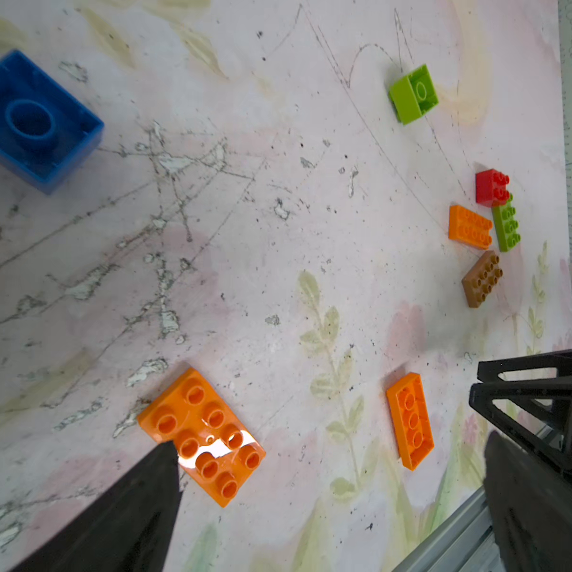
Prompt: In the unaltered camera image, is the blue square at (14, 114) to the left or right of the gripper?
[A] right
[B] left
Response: [B]

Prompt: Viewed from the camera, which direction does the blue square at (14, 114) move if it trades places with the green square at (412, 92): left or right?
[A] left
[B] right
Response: [B]

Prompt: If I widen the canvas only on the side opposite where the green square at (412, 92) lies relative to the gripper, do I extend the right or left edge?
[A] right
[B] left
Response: [B]

